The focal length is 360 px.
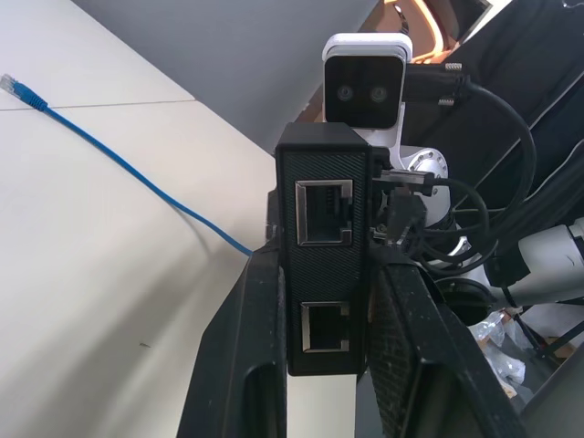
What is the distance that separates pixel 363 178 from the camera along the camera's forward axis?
3.20 inches

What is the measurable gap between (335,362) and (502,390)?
0.04 metres

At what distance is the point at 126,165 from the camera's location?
369mm

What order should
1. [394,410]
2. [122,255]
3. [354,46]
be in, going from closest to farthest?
[394,410], [354,46], [122,255]

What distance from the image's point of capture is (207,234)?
387mm

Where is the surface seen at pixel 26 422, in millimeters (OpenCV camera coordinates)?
(-131, 100, 175)

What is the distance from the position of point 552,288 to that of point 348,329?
1.177 feet

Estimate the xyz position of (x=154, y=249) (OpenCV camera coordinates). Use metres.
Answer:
(-0.123, 0.026, 0.322)

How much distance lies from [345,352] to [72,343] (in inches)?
7.89

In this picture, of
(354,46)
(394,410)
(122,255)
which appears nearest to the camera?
(394,410)

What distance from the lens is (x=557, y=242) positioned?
0.35 m

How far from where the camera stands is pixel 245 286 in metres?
0.07

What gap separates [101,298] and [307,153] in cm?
23.0

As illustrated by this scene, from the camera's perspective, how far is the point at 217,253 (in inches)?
14.76

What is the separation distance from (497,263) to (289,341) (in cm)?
36.5

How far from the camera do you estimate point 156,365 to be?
24.1cm

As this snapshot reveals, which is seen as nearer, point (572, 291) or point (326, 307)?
point (326, 307)

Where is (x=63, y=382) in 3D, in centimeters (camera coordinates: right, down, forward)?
(-12.8, 9.1, 19.8)

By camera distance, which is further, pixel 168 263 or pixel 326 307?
pixel 168 263

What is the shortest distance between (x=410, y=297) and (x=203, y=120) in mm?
644

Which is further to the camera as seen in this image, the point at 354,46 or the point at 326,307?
the point at 354,46

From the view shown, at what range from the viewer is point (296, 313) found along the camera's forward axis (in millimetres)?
86

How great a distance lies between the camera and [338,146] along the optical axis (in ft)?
0.26
